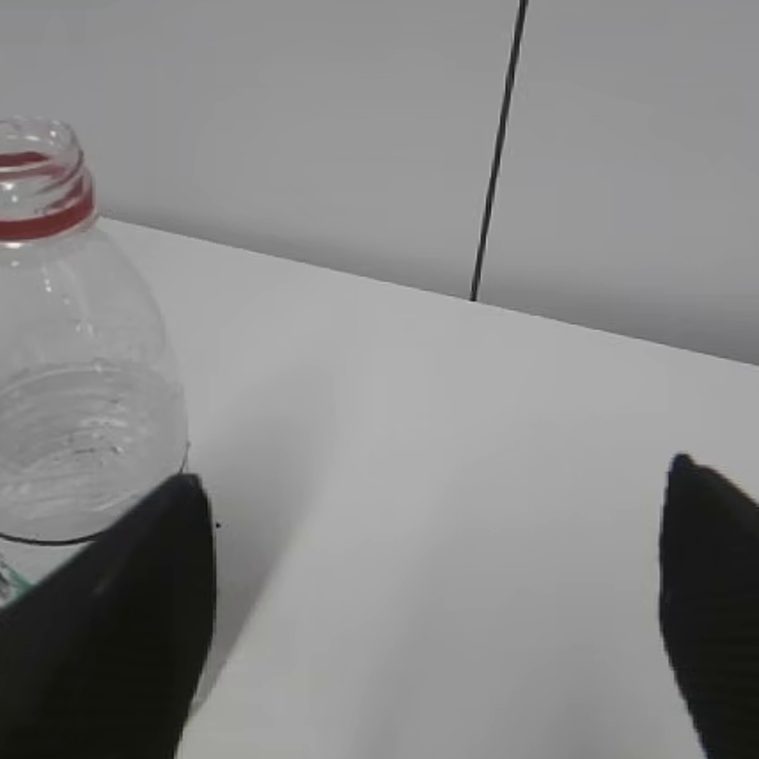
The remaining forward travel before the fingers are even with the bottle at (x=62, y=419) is 9cm.
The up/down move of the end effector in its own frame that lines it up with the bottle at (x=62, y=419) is 3cm down.
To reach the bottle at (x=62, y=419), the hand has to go left.
